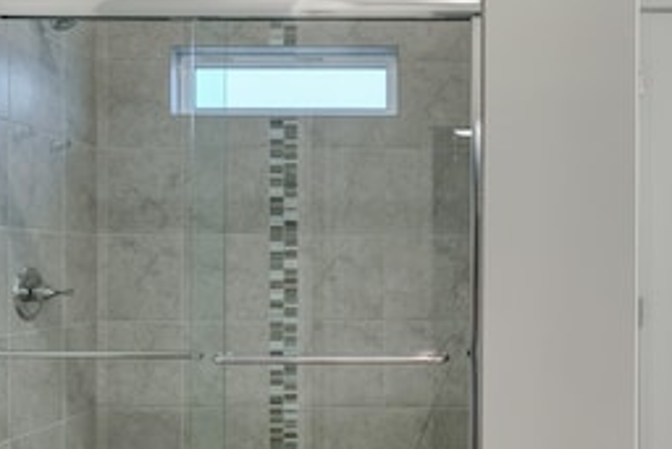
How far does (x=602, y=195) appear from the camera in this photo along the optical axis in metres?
2.44

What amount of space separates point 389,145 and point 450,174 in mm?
201

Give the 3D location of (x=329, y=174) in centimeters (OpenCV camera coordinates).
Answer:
(-1, -13, 276)

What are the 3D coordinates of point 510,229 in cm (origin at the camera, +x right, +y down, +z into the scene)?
(45, 1, 248)

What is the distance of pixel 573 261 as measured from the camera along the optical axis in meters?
2.44

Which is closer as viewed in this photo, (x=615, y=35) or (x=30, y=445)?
(x=615, y=35)

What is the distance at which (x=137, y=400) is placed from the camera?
111 inches

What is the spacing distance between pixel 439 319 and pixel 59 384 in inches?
43.2

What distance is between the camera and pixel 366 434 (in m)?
2.74

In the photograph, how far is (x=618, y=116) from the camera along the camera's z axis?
2.44 m

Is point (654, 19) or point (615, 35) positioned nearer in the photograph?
point (615, 35)

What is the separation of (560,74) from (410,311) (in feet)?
2.46

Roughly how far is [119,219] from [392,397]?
905 millimetres

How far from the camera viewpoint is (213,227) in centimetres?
277

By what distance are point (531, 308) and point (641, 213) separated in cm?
79

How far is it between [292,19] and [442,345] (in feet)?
3.14

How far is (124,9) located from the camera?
9.25 feet

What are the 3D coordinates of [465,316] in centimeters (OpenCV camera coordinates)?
(35, 24, 259)

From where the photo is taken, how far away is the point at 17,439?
293 centimetres

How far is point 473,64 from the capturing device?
2.58 m
